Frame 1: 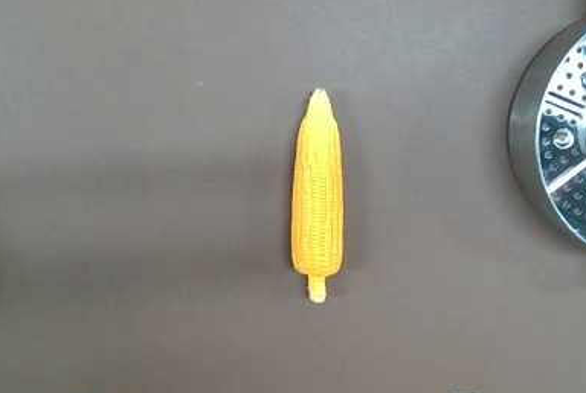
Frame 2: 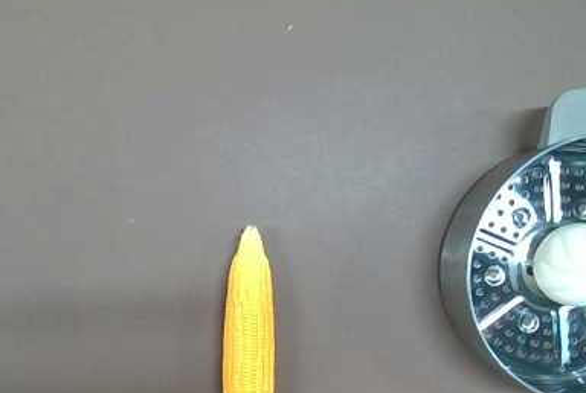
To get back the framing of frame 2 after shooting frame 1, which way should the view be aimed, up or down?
Up.
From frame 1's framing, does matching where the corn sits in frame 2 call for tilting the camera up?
Yes.
